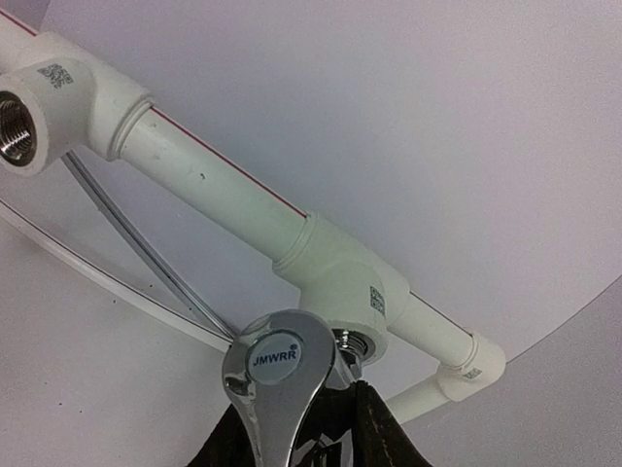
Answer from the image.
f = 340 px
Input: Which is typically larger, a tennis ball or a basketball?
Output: A basketball
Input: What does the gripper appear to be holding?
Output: A shiny chrome tap or valve
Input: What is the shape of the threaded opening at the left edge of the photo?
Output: Round
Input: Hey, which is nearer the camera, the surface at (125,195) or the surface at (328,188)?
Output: surface at (328,188)
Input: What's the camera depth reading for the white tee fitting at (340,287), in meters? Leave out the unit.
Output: 0.14
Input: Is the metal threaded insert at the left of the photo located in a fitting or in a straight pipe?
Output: Fitting
